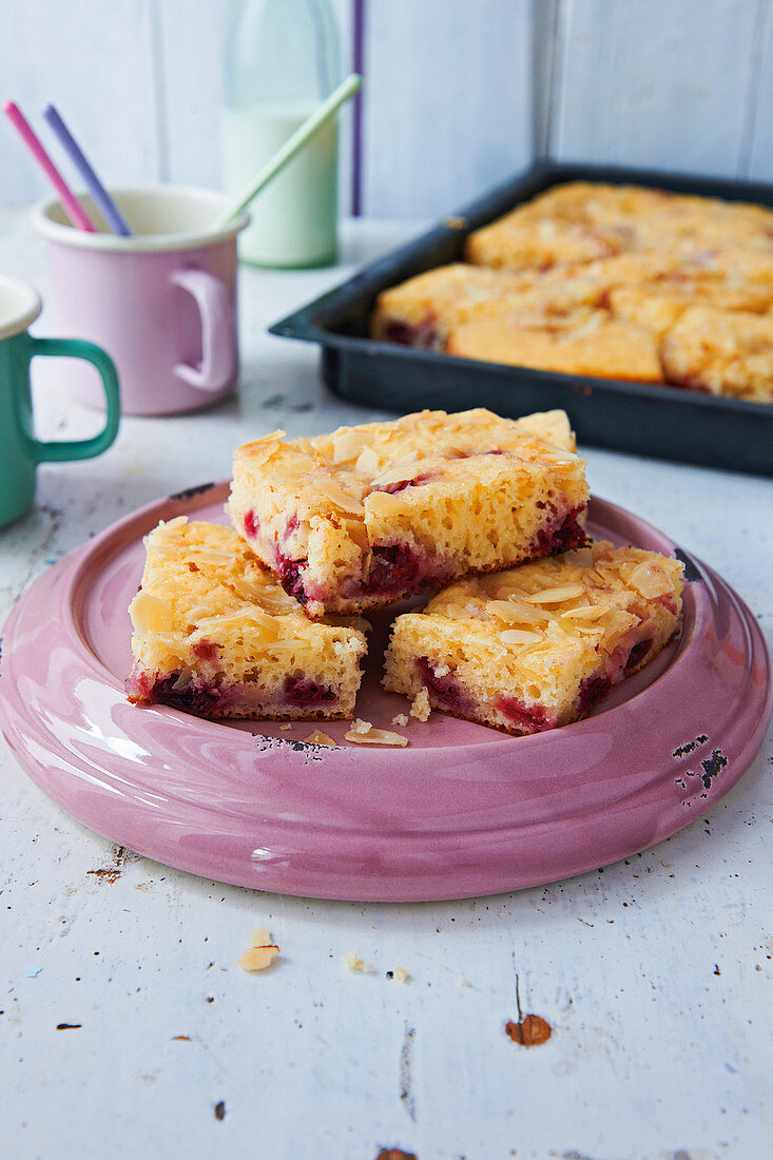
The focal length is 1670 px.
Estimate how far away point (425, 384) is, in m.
0.652
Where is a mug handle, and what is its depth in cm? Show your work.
Location: (209, 331)
Endpoints: (204, 270), (215, 390)
Size in the image = sqrt((215 - 204)^2 + (390 - 270)^2) = 121 px
Physical size ≈ 4.7 cm
Depth = focal length * physical size / size in the image = 1670 * 4.7 / 121 = 64.9 cm
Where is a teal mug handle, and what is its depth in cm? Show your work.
Location: (110, 398)
Endpoints: (78, 339), (82, 459)
Size in the image = sqrt((82 - 78)^2 + (459 - 339)^2) = 120 px
Physical size ≈ 4.3 cm
Depth = focal length * physical size / size in the image = 1670 * 4.3 / 120 = 59.8 cm
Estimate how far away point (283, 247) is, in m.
0.844
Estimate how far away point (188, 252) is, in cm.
64.4
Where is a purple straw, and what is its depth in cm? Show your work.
Location: (88, 173)
Endpoints: (46, 105), (126, 236)
Size in the image = sqrt((126 - 46)^2 + (236 - 105)^2) = 153 px
Physical size ≈ 5.9 cm
Depth = focal length * physical size / size in the image = 1670 * 5.9 / 153 = 64.4 cm
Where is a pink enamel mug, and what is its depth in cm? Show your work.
Location: (149, 297)
Endpoints: (116, 190), (184, 410)
Size in the image = sqrt((184 - 116)^2 + (410 - 190)^2) = 230 px
Physical size ≈ 9.0 cm
Depth = focal length * physical size / size in the image = 1670 * 9.0 / 230 = 65.3 cm
